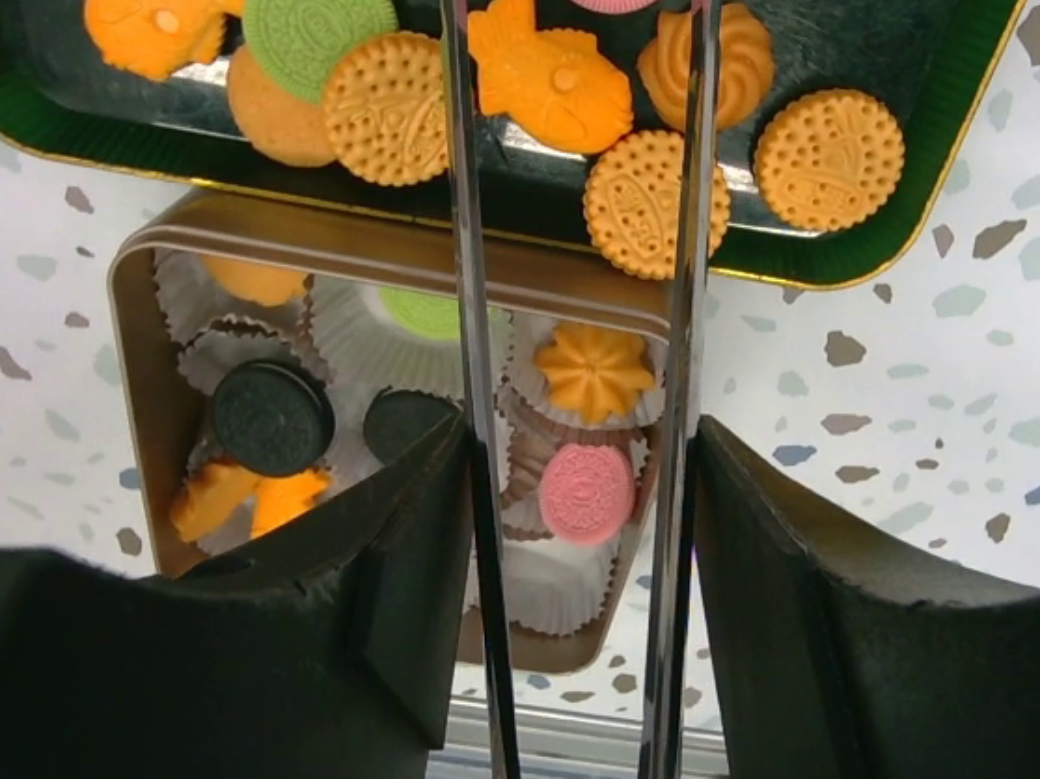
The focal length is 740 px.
Query: With x increasing to the right across the image, is the x-coordinate of the pink cookie seen at (x=588, y=485) less than that of the green cookie seen at (x=315, y=0)?
Result: No
Query: Would the green cookie seen at (x=315, y=0) be in the half of this photo touching the neighbouring image if the neighbour went on the left?
Result: Yes
